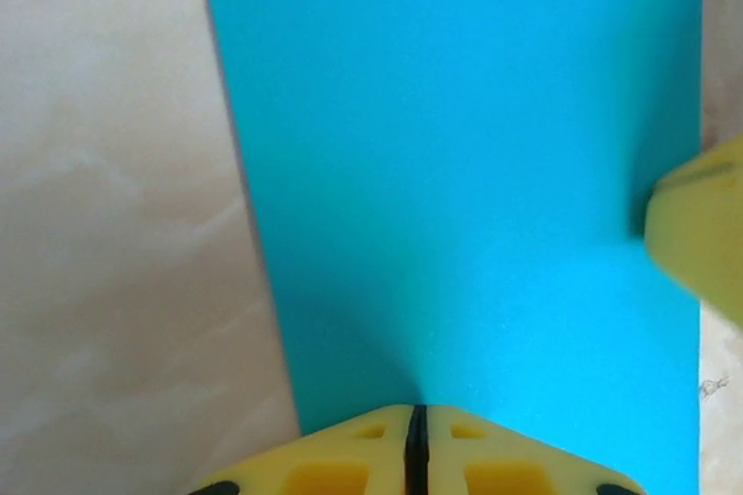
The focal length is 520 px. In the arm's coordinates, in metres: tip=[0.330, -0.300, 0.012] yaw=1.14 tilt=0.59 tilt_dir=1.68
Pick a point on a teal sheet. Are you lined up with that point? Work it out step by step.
Teal sheet: pixel (465, 99)
Where the gripper would land: (415, 430)
Gap right in the image ≈ 0.008 m
Gap up in the image ≈ 0.059 m
Image right, in the arm's axes = (cos(yaw), sin(yaw)) = (cos(1.14), sin(1.14)) = (0.418, 0.909)
Image up, in the arm's axes = (-sin(yaw), cos(yaw)) = (-0.909, 0.418)
Move = gap right × image right + gap up × image up = 0.008 × (0.418, 0.909) + 0.059 × (-0.909, 0.418) = (-0.050, 0.032) m
Goal = tip + move = (0.330, -0.300) + (-0.050, 0.032) = (0.280, -0.268) m
Distance to move = √((-0.050)² + 0.032²) = 0.059 m
Lined up (within 0.02 m)? 0.059 ≥ 0.02, so no
